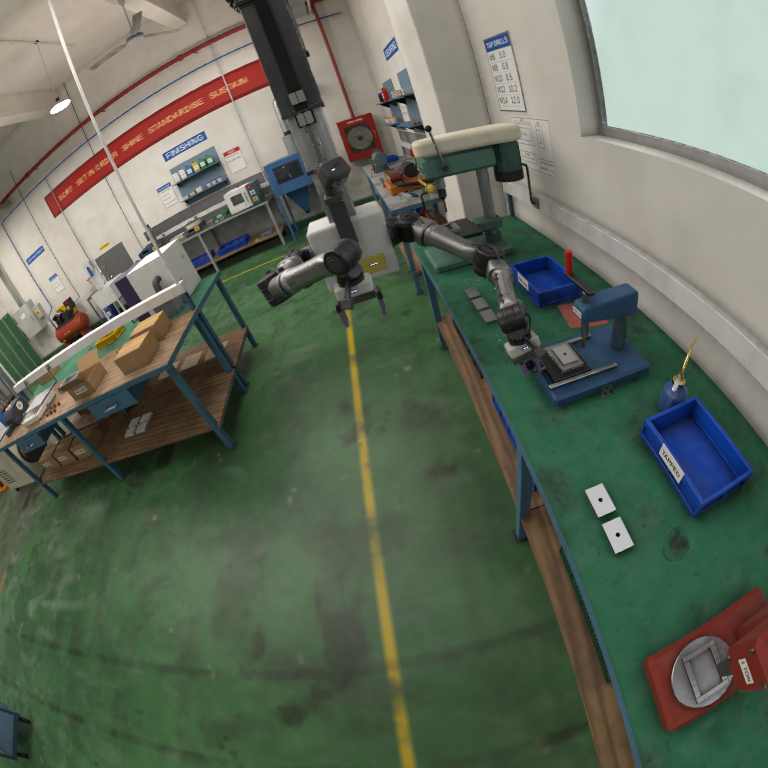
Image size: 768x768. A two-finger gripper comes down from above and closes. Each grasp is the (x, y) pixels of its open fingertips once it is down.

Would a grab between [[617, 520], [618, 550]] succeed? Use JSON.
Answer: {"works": false, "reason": "too_narrow"}

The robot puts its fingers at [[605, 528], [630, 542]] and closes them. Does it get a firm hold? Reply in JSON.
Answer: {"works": false, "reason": "too_narrow"}

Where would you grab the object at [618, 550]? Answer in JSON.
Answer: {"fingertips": [[603, 542], [631, 528]]}

